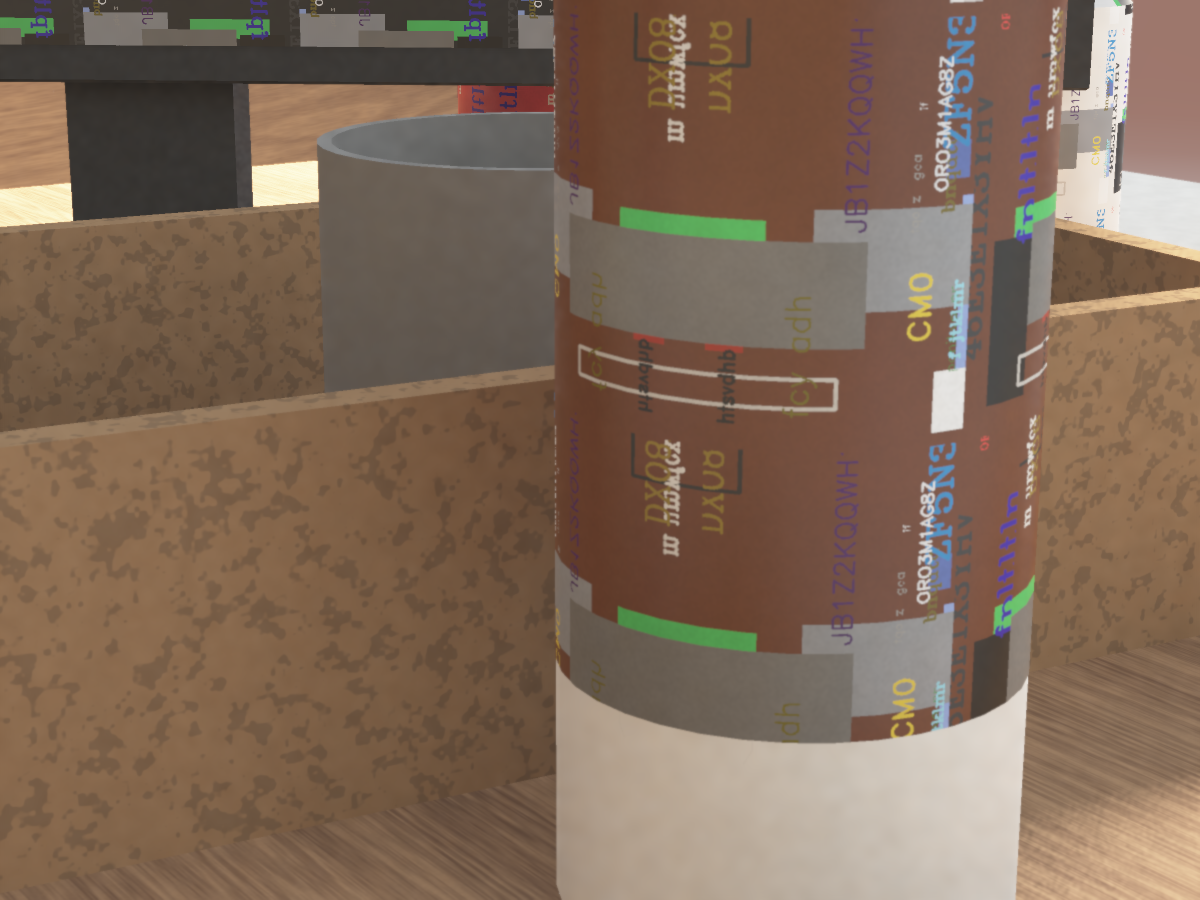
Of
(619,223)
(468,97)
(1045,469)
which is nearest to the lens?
(619,223)

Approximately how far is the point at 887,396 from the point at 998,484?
0.086 feet

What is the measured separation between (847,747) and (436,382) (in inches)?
4.19

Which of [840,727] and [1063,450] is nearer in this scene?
[840,727]

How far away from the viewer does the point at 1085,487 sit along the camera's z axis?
0.459 meters

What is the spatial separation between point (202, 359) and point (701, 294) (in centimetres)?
27.7

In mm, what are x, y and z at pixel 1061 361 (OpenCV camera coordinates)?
(92, -18, 448)

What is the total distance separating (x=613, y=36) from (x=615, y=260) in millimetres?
32

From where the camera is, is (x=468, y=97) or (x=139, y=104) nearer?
(x=139, y=104)

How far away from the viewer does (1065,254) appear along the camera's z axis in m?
0.542

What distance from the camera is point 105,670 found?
36.6 cm

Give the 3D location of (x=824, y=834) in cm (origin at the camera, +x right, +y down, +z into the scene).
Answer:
(3.3, 5.7, 33.0)

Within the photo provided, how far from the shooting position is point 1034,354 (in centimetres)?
33.0

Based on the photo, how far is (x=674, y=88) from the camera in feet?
1.006

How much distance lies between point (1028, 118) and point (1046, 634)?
17.4 centimetres

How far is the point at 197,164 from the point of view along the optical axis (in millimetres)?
731

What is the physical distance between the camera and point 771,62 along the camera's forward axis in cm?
30.0

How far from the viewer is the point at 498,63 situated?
708 mm

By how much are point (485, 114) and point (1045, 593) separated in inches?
6.58

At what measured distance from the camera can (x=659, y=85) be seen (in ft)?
1.011

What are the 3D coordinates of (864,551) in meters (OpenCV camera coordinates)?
(0.038, 0.014, 0.319)

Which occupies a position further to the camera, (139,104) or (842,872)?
(139,104)

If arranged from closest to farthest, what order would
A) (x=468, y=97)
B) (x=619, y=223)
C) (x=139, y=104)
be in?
(x=619, y=223), (x=139, y=104), (x=468, y=97)
